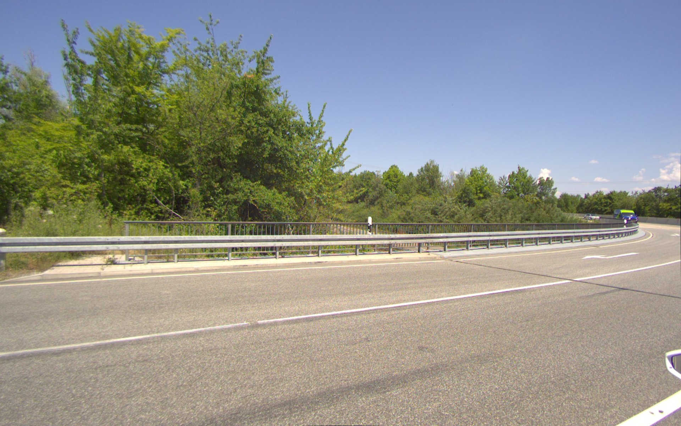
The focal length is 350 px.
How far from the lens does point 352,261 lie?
33.8 feet

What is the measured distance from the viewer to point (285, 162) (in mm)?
15799

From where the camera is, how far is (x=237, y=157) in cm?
1626

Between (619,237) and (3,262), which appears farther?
(619,237)

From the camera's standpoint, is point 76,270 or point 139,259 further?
point 139,259

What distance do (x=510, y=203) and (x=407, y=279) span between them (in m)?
67.9

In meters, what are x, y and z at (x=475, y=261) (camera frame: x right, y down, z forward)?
(4.24, 1.41, 11.18)

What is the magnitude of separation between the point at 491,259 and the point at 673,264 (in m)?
5.90

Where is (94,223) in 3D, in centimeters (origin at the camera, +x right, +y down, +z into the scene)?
(-635, 18, 894)

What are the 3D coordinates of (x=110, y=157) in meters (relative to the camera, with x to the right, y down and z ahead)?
(-8.37, -2.01, 12.56)

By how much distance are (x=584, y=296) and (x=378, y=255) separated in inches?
225

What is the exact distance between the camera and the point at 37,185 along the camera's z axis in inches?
469

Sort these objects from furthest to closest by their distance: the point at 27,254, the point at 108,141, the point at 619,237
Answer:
1. the point at 619,237
2. the point at 108,141
3. the point at 27,254

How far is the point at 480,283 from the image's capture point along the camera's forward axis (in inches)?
303

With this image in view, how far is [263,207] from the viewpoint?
1544 cm

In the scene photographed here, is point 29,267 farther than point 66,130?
No

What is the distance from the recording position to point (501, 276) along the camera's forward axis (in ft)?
28.1

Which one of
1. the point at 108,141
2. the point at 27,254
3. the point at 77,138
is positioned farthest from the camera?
the point at 77,138

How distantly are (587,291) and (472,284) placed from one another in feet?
7.37

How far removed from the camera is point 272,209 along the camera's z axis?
15.1m

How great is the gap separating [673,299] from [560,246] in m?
10.6

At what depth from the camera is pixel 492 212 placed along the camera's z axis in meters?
69.0

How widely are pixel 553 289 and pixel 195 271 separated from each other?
793 cm
